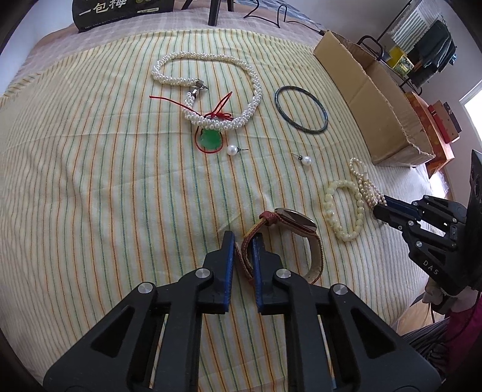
Give your best guess for how wide the green pendant is.
1: 18 mm 2: 29 mm
Answer: 1
Tell me the distance from the viewpoint to the striped cloth at pixel 111,200.
1: 53 mm 2: 106 mm 3: 26 mm 4: 215 mm
Answer: 2
Range to the green pendant?
1: 35 mm 2: 70 mm 3: 18 mm 4: 141 mm
Answer: 4
Report the point-to-point distance between the striped cloth at pixel 111,200 and the green pendant at pixel 210,140.
1: 88 mm 2: 21 mm 3: 43 mm
Answer: 1
